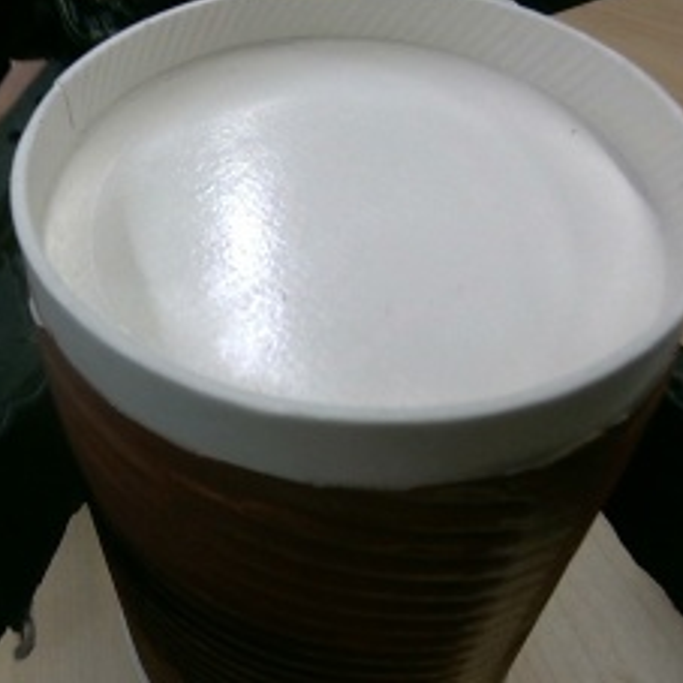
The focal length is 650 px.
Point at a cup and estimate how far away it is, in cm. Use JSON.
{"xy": [368, 209], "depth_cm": 7.4}
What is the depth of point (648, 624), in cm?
18.7
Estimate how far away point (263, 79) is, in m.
0.088
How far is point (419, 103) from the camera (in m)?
0.084
